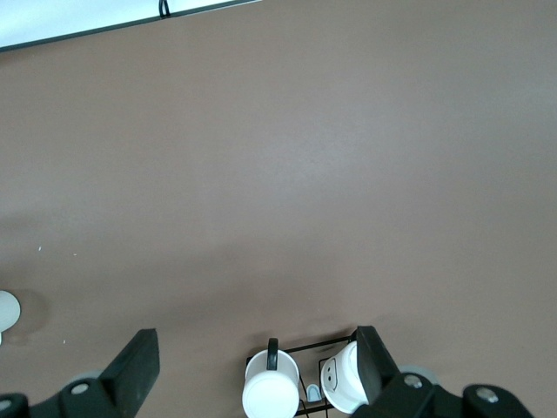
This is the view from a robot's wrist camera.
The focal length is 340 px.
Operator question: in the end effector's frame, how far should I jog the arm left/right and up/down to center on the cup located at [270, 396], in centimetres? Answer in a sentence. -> The gripper should go 0.2 cm to the left and 26.2 cm down.
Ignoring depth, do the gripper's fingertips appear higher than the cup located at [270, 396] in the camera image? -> Yes.
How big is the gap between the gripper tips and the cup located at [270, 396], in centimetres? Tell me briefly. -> roughly 41.2 cm
